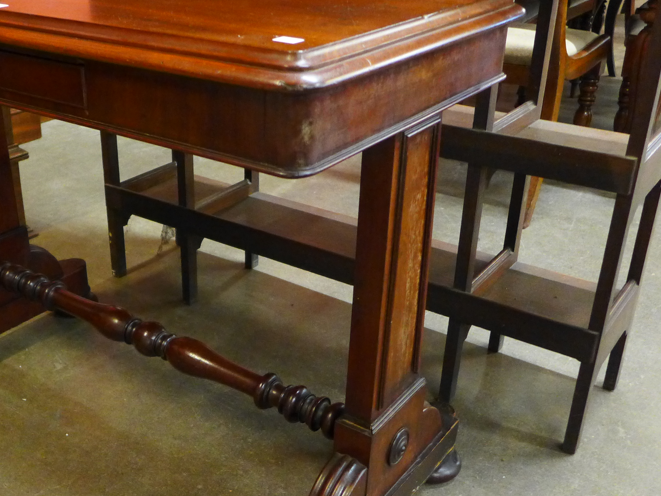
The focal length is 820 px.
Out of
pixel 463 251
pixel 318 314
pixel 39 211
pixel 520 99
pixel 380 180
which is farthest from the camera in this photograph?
pixel 520 99

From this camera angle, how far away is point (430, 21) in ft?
3.46

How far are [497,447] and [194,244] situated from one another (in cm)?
91

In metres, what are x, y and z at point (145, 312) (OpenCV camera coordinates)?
(-0.49, 0.17, 2.11)

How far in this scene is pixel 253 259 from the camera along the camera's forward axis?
2.38m

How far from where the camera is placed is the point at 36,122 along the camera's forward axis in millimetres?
2498

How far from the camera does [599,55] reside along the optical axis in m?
2.91

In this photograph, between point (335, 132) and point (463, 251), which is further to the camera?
point (463, 251)

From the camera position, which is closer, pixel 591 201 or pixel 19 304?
pixel 19 304

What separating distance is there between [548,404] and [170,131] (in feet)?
3.93

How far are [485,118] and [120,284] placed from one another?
1147mm

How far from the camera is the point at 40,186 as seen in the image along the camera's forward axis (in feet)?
9.47

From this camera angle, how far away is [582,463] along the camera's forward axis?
1.66 metres

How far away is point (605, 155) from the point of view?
1495 millimetres

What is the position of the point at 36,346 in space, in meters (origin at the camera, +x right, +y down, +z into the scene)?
(-0.72, 0.24, 1.92)

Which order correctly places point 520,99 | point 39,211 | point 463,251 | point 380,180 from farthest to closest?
point 520,99
point 39,211
point 463,251
point 380,180

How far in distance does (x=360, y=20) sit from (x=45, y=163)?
93.5 inches

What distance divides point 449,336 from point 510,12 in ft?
2.56

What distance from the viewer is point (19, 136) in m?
2.45

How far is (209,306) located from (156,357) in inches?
12.6

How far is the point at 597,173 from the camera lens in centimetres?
151

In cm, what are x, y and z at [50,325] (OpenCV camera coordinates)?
(-71, 20, 200)
